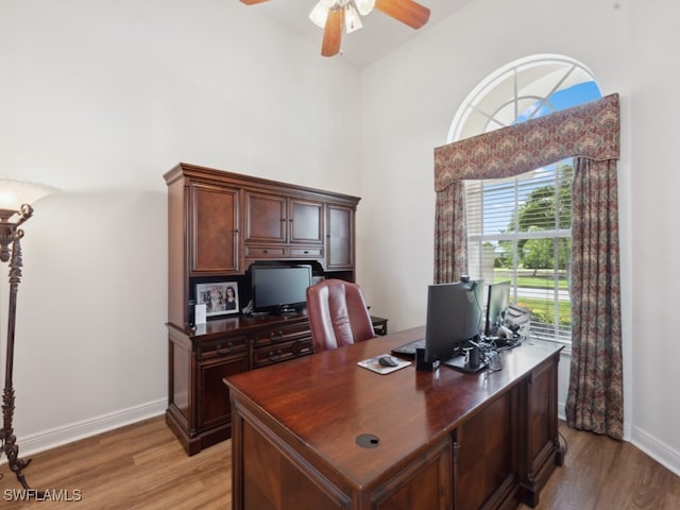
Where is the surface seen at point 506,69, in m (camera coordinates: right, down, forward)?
(1.65, -1.84, 3.12)

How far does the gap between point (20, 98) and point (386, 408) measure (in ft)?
10.1

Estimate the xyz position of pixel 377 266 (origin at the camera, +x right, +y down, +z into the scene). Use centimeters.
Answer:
(50, 15, 422)

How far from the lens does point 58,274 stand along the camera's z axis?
7.61ft

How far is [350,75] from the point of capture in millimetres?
4363

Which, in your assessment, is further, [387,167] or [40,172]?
[387,167]

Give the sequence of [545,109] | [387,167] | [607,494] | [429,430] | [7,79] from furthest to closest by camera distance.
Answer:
1. [387,167]
2. [545,109]
3. [7,79]
4. [607,494]
5. [429,430]

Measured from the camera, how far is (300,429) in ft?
3.45

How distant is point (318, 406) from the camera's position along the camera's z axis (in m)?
1.22

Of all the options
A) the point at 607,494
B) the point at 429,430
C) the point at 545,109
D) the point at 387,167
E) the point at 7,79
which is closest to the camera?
the point at 429,430

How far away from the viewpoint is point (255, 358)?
2.56m

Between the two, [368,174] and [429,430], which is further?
[368,174]

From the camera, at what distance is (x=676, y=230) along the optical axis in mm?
2049

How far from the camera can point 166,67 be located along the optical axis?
9.21 feet

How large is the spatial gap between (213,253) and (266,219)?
0.57 metres

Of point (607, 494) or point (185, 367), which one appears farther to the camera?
point (185, 367)

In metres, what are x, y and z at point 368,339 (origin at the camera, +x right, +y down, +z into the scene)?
(0.21, 0.62, 2.33)

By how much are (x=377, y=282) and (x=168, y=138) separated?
9.32 feet

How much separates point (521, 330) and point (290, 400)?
195cm

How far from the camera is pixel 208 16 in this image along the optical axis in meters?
3.06

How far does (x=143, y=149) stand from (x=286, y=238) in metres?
1.41

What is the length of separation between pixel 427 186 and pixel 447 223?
57 centimetres

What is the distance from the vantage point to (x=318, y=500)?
3.26ft
